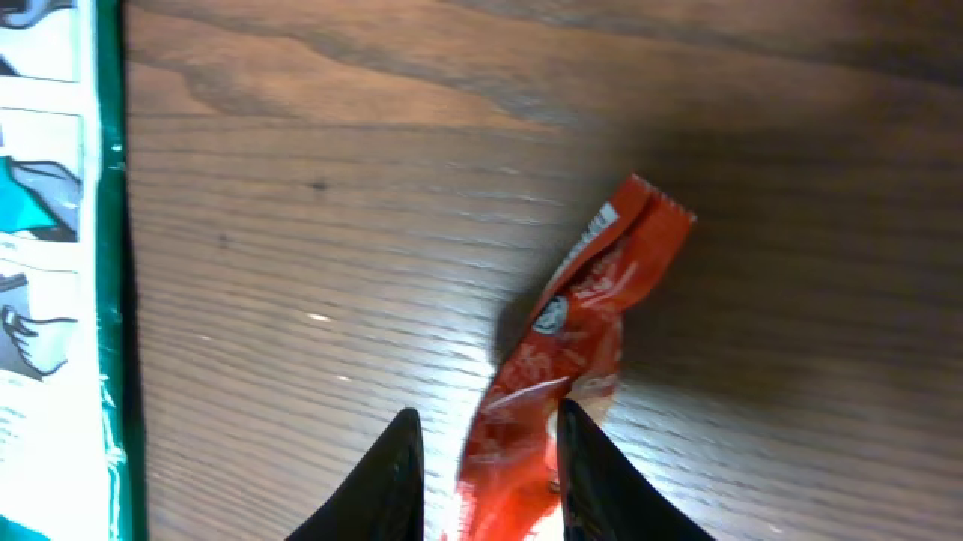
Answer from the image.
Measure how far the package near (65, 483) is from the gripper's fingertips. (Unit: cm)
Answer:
Approximately 15.9 centimetres
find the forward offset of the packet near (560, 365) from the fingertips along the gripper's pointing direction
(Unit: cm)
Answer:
Approximately 0.6 centimetres
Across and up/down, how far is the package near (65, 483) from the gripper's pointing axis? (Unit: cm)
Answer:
Left by 13.9 centimetres / down by 6.3 centimetres
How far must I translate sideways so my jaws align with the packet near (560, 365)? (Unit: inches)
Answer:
Right by 0.6 inches
